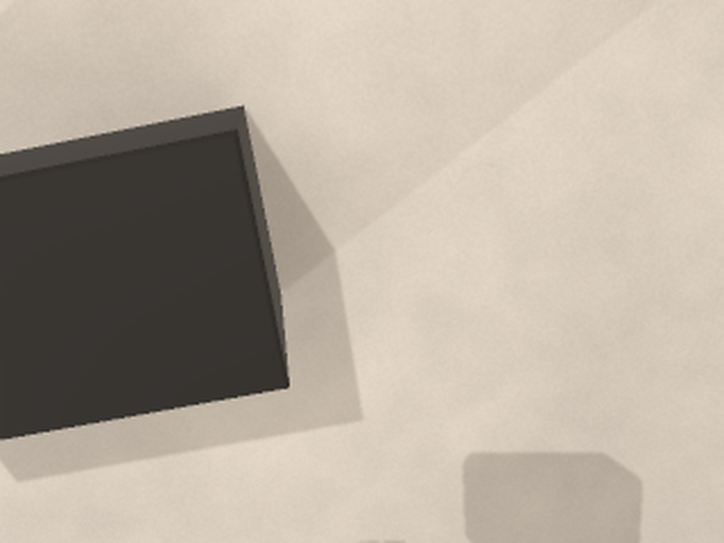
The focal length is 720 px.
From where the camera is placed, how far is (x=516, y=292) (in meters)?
0.182

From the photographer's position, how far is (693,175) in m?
0.179

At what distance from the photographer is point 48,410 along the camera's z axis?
118mm

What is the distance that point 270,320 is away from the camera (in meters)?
0.119

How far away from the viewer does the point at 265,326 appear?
0.119 metres

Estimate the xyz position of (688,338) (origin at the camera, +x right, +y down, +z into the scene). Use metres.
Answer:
(0.080, 0.017, 0.192)

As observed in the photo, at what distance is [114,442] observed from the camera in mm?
178

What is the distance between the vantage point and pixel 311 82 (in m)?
0.161

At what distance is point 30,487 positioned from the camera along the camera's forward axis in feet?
0.587
